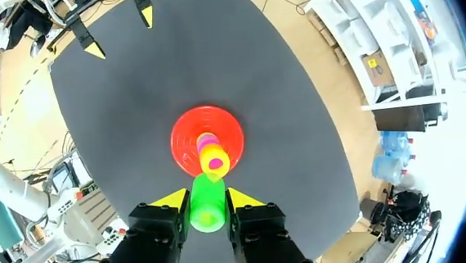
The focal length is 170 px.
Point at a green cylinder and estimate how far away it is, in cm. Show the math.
Position in the image: (208, 194)
Opposite edges: (190, 203), (225, 203)
Span in the image = 225 - 190 = 35 px
True span ≈ 2.2 cm
Distance = focal length · true span / span in the image = 170 · 2.2 / 35 = 10.7 cm
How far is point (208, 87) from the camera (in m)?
0.41
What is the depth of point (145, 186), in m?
0.40
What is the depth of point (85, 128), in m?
0.39
